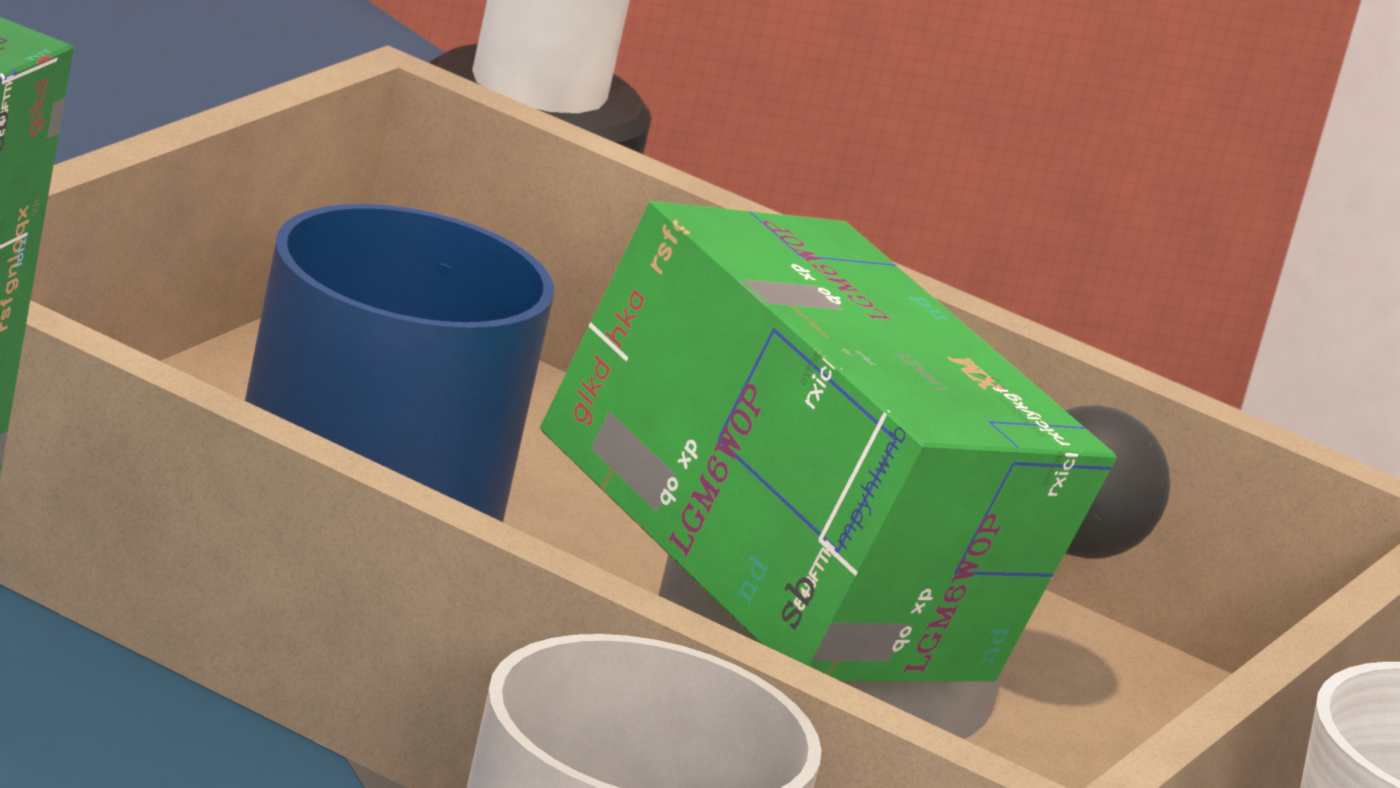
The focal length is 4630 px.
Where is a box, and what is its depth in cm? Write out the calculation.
Pixel: (824, 445)
Edge pixels: (616, 271), (1025, 624)
Span in pixels = √((1025 − 616)² + (624 − 271)²) = 540 px
Real span ≈ 14.0 cm
Depth = focal length × real span ÷ span in pixels = 4630 × 14.0 ÷ 540 = 120.0 cm
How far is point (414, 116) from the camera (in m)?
1.432
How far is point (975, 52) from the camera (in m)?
3.605
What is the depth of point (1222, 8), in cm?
362.0
